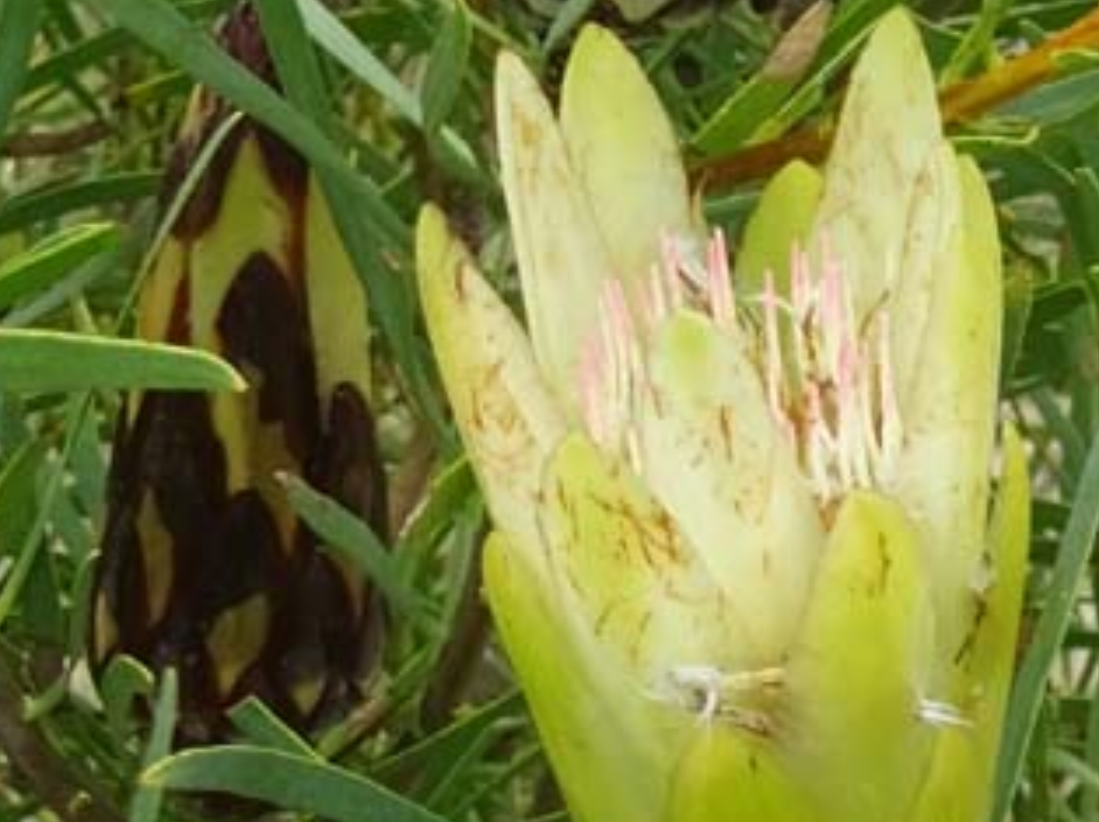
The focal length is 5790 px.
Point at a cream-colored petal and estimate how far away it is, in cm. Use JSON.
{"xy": [957, 393], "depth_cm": 54.4}
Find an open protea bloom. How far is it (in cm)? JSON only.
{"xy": [754, 547], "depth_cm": 53.7}
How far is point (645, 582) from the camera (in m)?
0.53
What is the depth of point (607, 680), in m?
0.54
